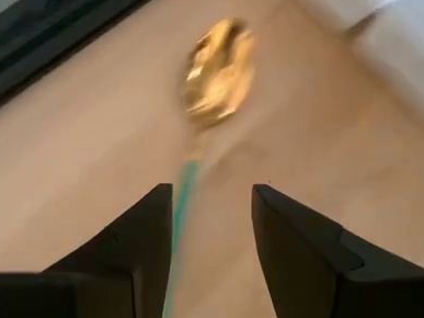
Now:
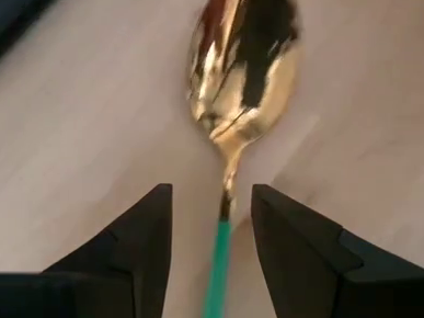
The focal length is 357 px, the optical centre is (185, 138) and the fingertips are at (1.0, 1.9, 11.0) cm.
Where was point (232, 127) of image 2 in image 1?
[207, 106]
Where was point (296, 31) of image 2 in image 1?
[251, 62]
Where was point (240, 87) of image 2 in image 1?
[215, 84]
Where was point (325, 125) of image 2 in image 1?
[268, 118]
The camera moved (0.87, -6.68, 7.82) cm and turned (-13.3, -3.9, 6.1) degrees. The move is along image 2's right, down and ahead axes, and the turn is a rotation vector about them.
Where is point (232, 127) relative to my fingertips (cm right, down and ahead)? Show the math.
In image 1: (207, 106)
Lens distortion: small
Corrected for the turn = (207, 106) rotated by (13.3, 3.9, -6.1) degrees = (225, 15)
Parallax in y = 15 - 127 = -112 px
Pixels from centre = 15 - 138 = -123 px
Depth = (focal length * move down - pixels from centre * move ahead) / parallax = (357 * (-6.68) - (-123) * 7.82) / (-112) = (-2384.76 - (-961.86)) / (-112) = -1422.9 / (-112) = 12.7 cm
Right of the camera = (x - centre x) * depth / focal length = (232 - 185) * 12.7 / 357 = 1.7 cm
Down from the camera = (y - centre y) * depth / focal length = (127 - 138) * 12.7 / 357 = -0.4 cm
Offset = (right, down, depth) - fingertips = (1.7, -0.4, 12.7) - (1.0, 1.9, 11.0) = (0.7, -2.3, 1.7) cm
Between the fingers? no
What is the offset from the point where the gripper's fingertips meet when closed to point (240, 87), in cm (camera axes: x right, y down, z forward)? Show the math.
In image 1: (215, 84)
Lens distortion: small
Corrected for the turn = (215, 84) rotated by (13.3, 3.9, -6.1) degrees = (232, -11)
Parallax in y = -11 - 87 = -98 px
Pixels from centre = -11 - 138 = -149 px
Depth = (focal length * move down - pixels from centre * move ahead) / parallax = (357 * (-6.68) - (-149) * 7.82) / (-98) = (-2384.76 - (-1165.18)) / (-98) = -1219.58 / (-98) = 12.4 cm
Right of the camera = (x - centre x) * depth / focal length = (240 - 185) * 12.4 / 357 = 1.9 cm
Down from the camera = (y - centre y) * depth / focal length = (87 - 138) * 12.4 / 357 = -1.8 cm
Offset = (right, down, depth) - fingertips = (1.9, -1.8, 12.4) - (1.0, 1.9, 11.0) = (0.9, -3.7, 1.4) cm
Between the fingers? no
